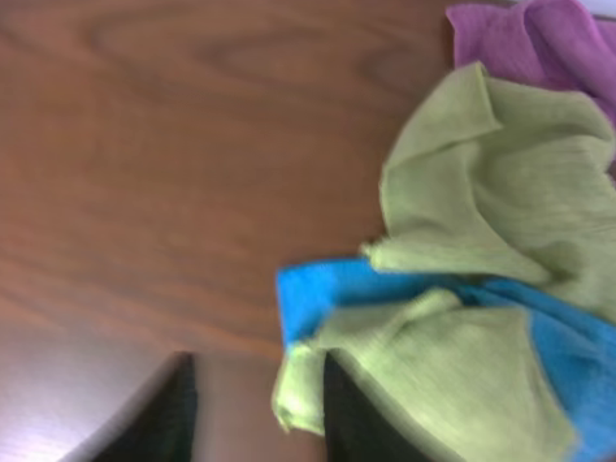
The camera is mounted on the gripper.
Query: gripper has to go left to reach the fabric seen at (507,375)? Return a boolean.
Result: False
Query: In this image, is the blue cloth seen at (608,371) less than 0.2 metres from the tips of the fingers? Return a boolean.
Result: False
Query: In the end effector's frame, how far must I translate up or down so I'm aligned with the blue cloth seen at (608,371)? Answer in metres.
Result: Down 0.133 metres
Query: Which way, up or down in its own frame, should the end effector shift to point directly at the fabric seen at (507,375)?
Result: Down
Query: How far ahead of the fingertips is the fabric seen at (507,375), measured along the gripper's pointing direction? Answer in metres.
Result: About 0.117 metres
